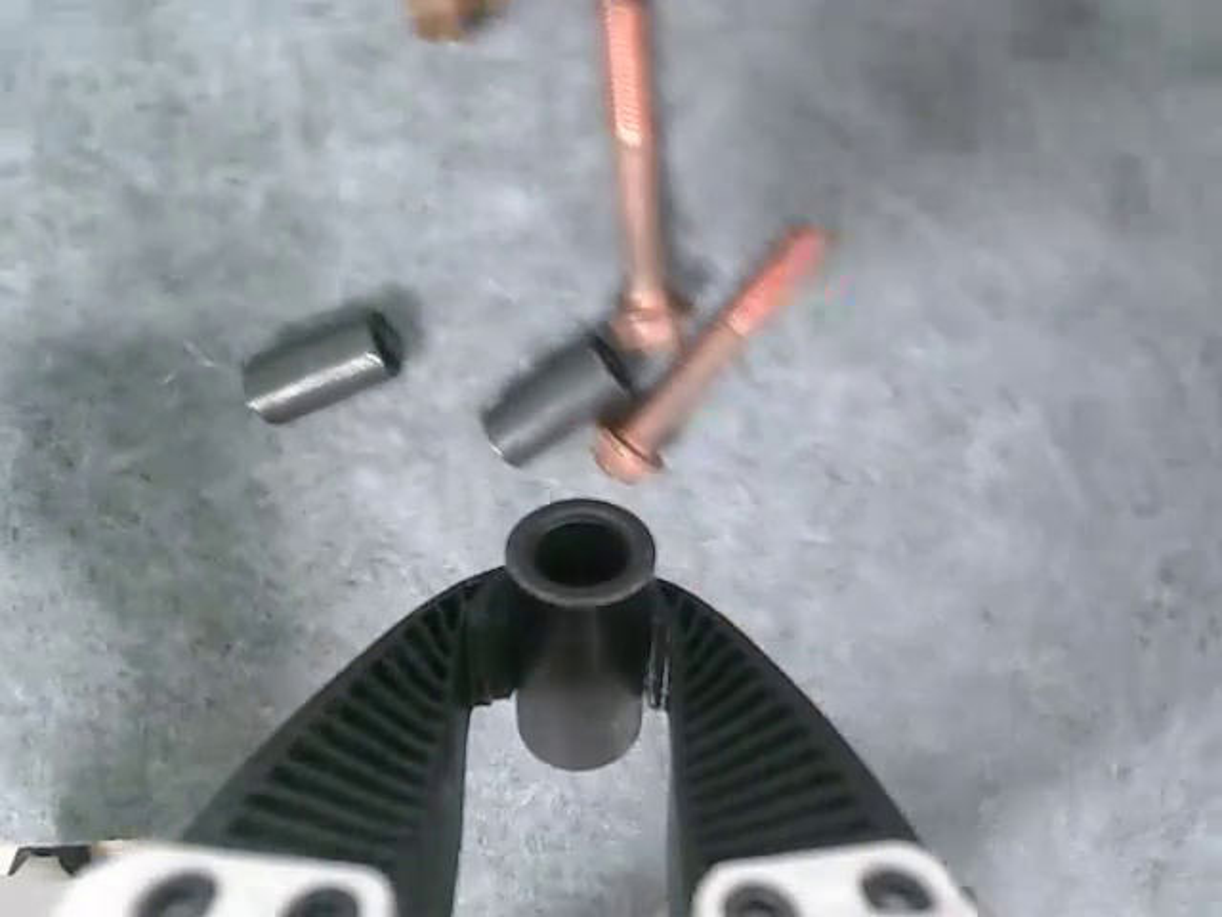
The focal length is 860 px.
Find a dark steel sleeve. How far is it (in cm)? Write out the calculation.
Location: (316, 367)
Edge pixels: (244, 395), (398, 333)
Apparent span = sqrt((398 - 244)^2 + (395 - 333)^2) = 166 px
Physical span: about 3.9 cm
Depth = focal length * physical span / apparent span = 860 * 3.9 / 166 = 20.2 cm
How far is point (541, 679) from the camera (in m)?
0.118
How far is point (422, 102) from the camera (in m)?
0.195
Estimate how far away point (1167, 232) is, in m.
0.200
